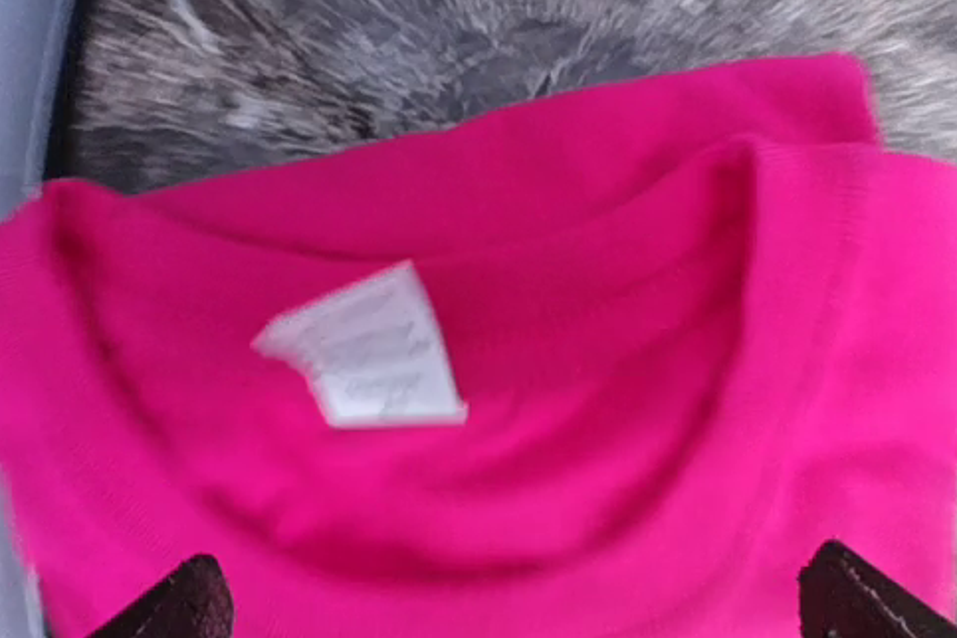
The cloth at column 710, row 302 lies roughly 6.3 cm from the fingertips.
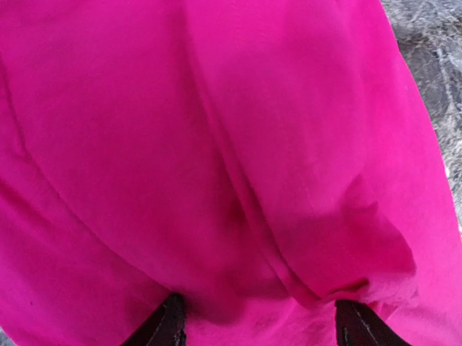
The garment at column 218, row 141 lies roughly 6.1 cm from the fingertips.
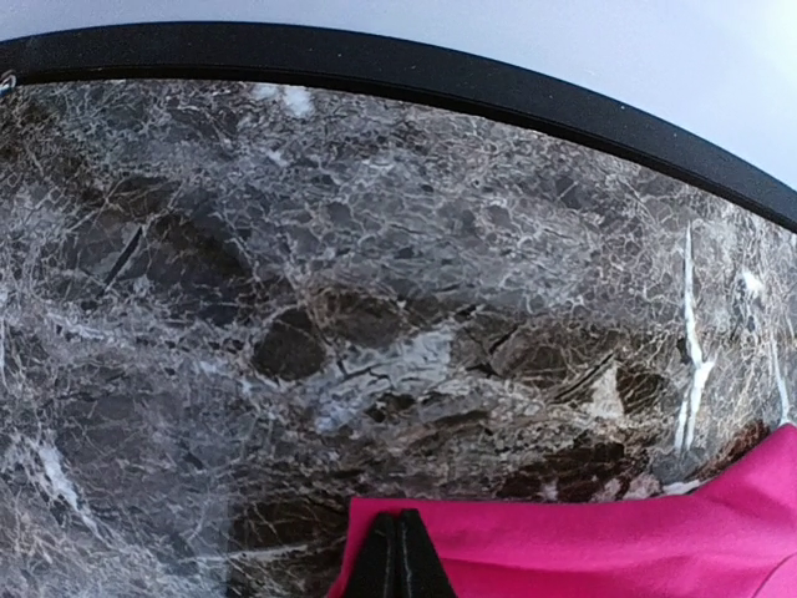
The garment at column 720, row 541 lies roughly 11.3 cm from the fingertips.
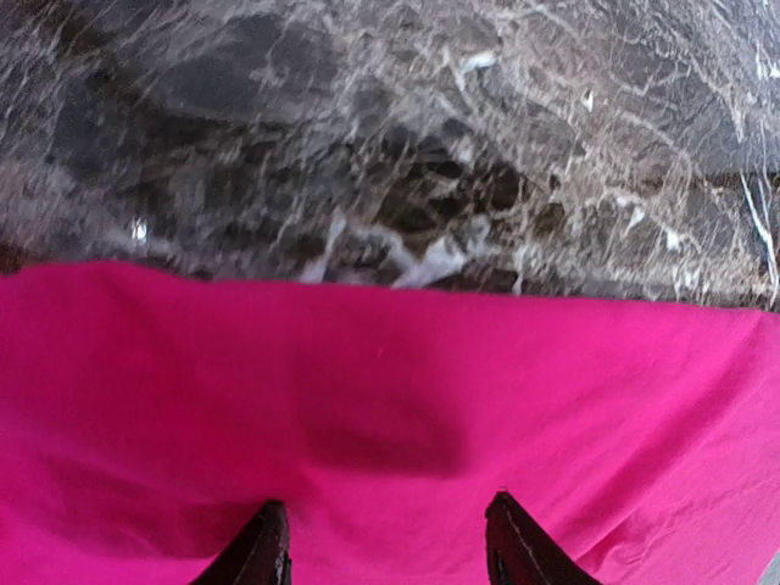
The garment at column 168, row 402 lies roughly 5.9 cm from the fingertips.
